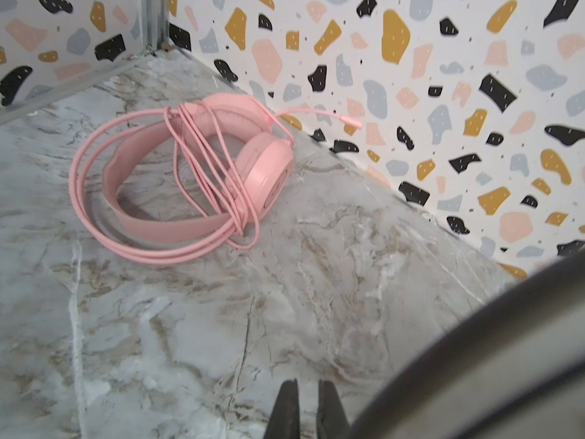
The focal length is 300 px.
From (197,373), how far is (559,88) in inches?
20.76

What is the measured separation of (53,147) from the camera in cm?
36.1

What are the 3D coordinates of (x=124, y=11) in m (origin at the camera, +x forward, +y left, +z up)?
(0.506, 0.261, 0.304)

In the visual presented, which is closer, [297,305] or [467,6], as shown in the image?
[297,305]

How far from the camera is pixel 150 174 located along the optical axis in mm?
382

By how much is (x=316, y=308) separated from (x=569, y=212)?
43.5 centimetres

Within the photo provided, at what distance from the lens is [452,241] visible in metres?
0.509

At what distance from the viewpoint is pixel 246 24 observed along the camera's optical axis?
500mm

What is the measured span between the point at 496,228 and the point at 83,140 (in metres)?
0.633

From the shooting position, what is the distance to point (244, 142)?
13.74 inches

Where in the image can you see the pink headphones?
(195, 169)

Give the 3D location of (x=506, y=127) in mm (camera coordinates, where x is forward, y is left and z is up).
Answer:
(424, -313, 125)

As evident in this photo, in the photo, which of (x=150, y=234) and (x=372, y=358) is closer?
(x=150, y=234)

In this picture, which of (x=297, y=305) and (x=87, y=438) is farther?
(x=297, y=305)

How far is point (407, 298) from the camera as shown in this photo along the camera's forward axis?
40.5 cm

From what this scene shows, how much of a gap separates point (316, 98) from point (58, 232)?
0.396 metres

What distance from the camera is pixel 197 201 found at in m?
0.382

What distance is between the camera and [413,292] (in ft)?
1.360
